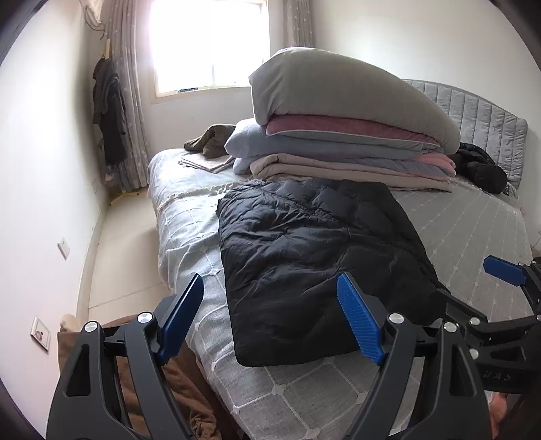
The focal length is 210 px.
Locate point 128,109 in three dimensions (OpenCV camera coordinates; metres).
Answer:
(-1.313, -1.043, 1.396)

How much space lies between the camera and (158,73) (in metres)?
1.514

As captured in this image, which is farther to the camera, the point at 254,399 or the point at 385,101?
the point at 385,101

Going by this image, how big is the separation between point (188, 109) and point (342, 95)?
1934mm

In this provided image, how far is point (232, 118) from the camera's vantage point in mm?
2226

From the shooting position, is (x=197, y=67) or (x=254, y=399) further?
(x=197, y=67)

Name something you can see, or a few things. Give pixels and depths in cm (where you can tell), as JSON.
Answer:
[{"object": "dark coat", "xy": [484, 166]}, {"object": "grey quilted bed", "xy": [473, 223]}, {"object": "black puffer jacket", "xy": [314, 257], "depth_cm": 22.6}]

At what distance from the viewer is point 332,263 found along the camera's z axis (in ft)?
0.721

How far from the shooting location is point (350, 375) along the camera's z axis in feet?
0.608

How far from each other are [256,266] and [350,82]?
606 mm

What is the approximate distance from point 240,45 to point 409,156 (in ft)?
7.823

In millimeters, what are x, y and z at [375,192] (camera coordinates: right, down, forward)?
(195, -54, 349)

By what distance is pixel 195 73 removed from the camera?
1.787m

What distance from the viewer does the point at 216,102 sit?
79.92 inches

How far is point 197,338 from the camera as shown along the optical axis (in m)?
0.256

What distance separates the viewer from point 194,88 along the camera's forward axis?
184.9 centimetres

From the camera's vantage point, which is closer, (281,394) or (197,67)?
(281,394)

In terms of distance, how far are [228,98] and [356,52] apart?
5.518 ft
